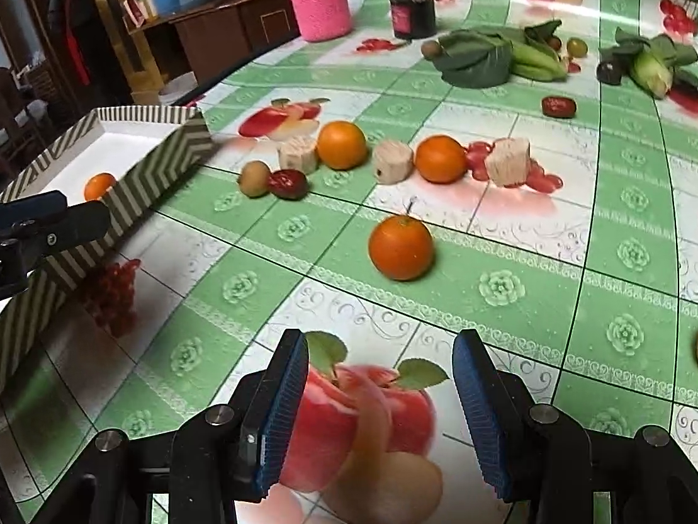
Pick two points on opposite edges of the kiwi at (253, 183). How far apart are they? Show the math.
Real size ≈ 2.6 cm
Edges: (252, 198), (255, 160)
Size in the image = √((255 - 252)² + (198 - 160)²) = 38 px
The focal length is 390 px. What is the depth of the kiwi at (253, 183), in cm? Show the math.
Distance = focal length × real size / size in the image = 390 × 2.6 / 38 = 26.7 cm
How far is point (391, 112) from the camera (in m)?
0.315
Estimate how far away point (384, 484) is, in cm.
12.8
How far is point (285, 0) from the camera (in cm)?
127.6
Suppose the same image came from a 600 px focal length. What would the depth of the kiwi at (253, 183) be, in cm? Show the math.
Distance = focal length × real size / size in the image = 600 × 2.6 / 38 = 41.1 cm
